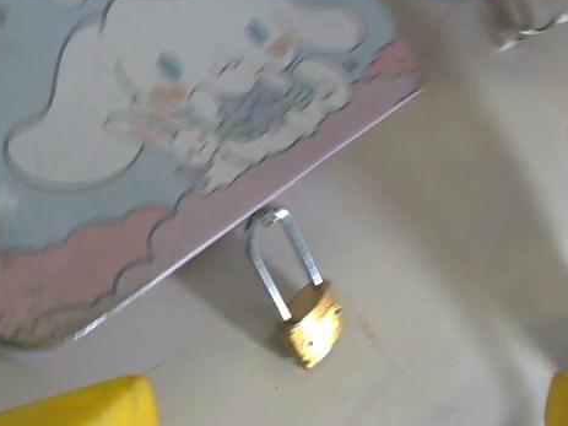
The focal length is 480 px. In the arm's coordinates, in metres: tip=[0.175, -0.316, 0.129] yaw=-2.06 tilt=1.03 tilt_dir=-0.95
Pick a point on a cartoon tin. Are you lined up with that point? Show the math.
Cartoon tin: pixel (195, 85)
Going straight down, the gripper lands at: (172, 416)
Offset right in the image ≈ -0.029 m (as if seen from straight overhead; perspective puts the point's pixel right of the landing spot)
Offset up in the image ≈ 0.085 m
Image right, in the arm's axes = (cos(yaw), sin(yaw)) = (cos(-2.06), sin(-2.06)) = (-0.470, -0.883)
Image up, in the arm's axes = (-sin(yaw), cos(yaw)) = (0.883, -0.470)
Move = offset right × image right + offset up × image up = -0.029 × (-0.470, -0.883) + 0.085 × (0.883, -0.470) = (0.089, -0.014) m
New position = tip + move = (0.175, -0.316) + (0.089, -0.014) = (0.264, -0.330) m
Distance to move = √(0.089² + (-0.014)²) = 0.090 m
Lined up (within 0.02 m)? 0.090 ≥ 0.02, so no
